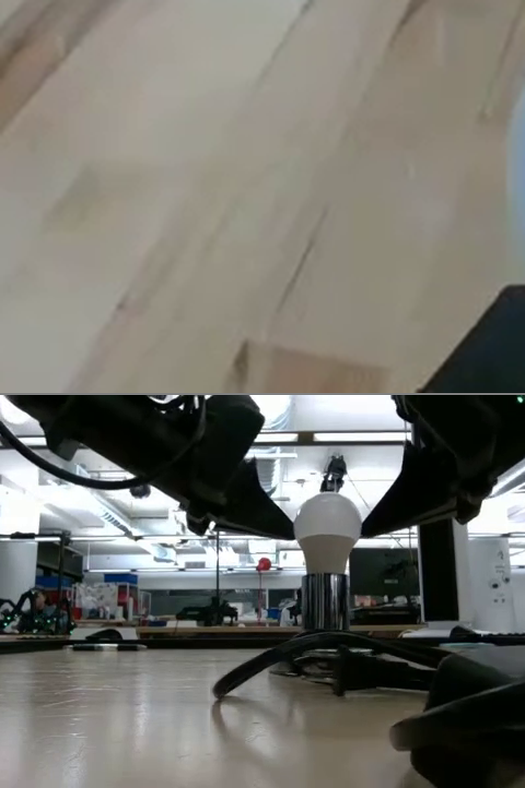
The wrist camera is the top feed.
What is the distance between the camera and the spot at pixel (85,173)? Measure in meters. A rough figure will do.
0.33 meters
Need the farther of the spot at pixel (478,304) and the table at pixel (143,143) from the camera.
The table at pixel (143,143)
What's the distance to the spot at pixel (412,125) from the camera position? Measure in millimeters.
304 millimeters
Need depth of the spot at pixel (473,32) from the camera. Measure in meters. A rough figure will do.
0.33 meters
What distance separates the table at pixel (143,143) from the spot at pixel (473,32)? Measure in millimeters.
133 millimeters
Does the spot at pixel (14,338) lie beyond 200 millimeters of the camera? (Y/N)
Y
